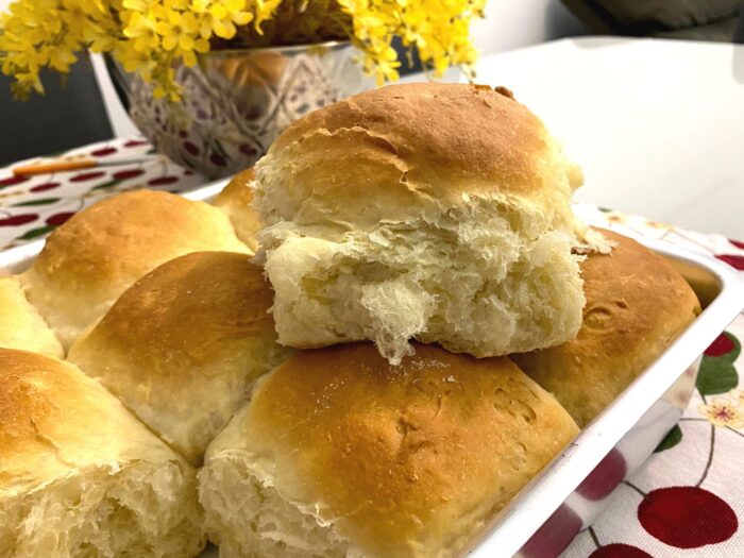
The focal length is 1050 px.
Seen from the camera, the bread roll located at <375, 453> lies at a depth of 9.7 inches.
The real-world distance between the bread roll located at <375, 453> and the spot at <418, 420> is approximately 0.5 inches.
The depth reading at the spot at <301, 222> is 10.4 inches.
